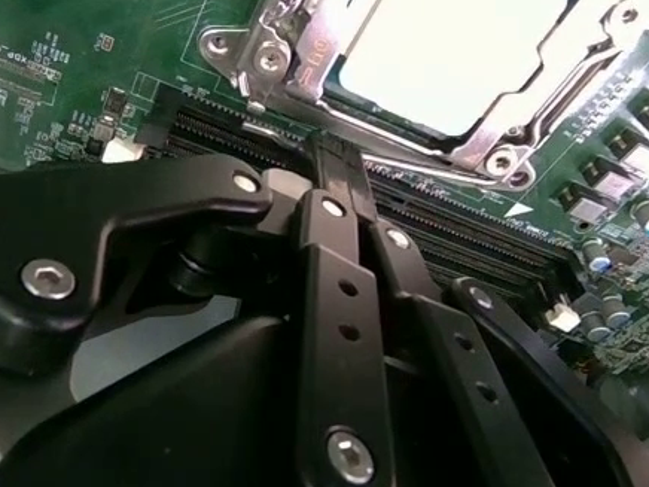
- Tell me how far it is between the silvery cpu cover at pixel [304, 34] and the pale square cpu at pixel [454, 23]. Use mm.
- 34 mm
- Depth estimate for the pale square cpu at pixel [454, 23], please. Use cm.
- 13.3 cm
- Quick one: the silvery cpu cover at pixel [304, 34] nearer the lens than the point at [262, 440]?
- No
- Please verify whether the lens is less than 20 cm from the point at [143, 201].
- Yes
